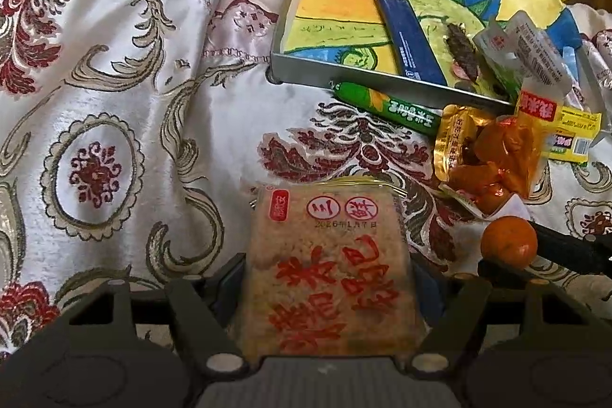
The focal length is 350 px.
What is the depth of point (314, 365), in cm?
5.8
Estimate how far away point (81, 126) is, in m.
0.172
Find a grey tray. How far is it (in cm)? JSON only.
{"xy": [292, 28], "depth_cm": 32.7}
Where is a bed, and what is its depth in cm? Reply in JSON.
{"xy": [104, 112], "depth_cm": 18.6}
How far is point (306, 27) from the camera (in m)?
0.330
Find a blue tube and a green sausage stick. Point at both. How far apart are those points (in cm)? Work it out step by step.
Blue tube: pixel (413, 37), depth ~ 32.6 cm
Green sausage stick: pixel (386, 106), depth ~ 27.4 cm
Offset in the image plane ~ 9.3 cm
Depth offset = 32.6 - 27.4 = 5.2 cm
Total distance = sqrt(offset in the image plane**2 + depth offset**2) = sqrt(9.3**2 + 5.2**2) = 10.7 cm
